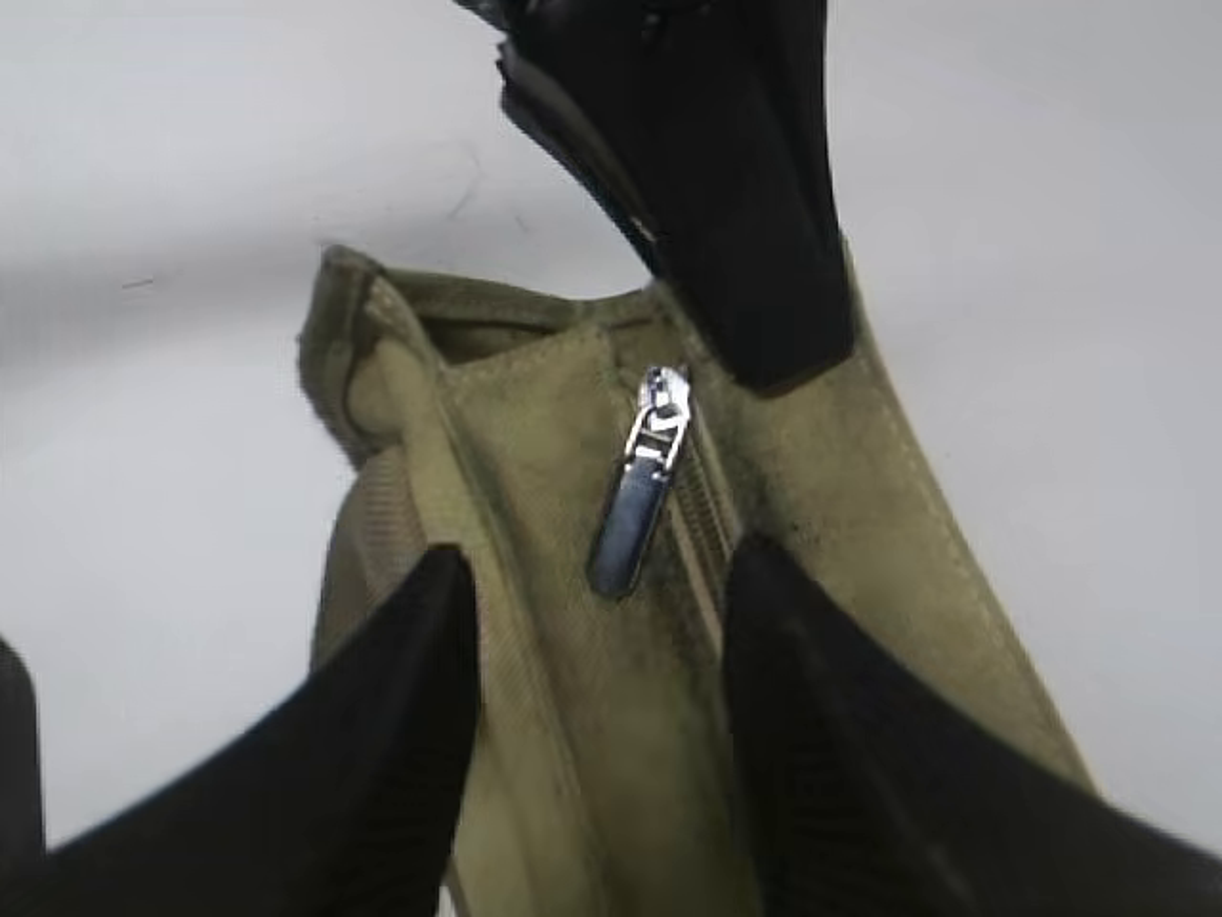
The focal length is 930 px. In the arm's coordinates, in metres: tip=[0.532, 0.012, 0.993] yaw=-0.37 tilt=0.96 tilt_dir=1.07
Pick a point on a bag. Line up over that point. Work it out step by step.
Bag: pixel (482, 405)
Going straight down, the gripper lands at: (542, 727)
Error right in the picture ≈ -0.015 m
Error up in the picture ≈ 0.063 m
Picture right, in the arm's axes = (cos(yaw), sin(yaw)) = (cos(-0.37), sin(-0.37)) = (0.932, -0.362)
Picture up, in the arm's axes = (-sin(yaw), cos(yaw)) = (0.362, 0.932)
Move = error right × picture right + error up × picture up = -0.015 × (0.932, -0.362) + 0.063 × (0.362, 0.932) = (0.009, 0.064) m
Target = tip + move = (0.532, 0.012) + (0.009, 0.064) = (0.541, 0.076) m
Length of the move = √(0.009² + 0.064²) = 0.065 m
Already lined up (within 0.02 m)? 0.065 ≥ 0.02, so no
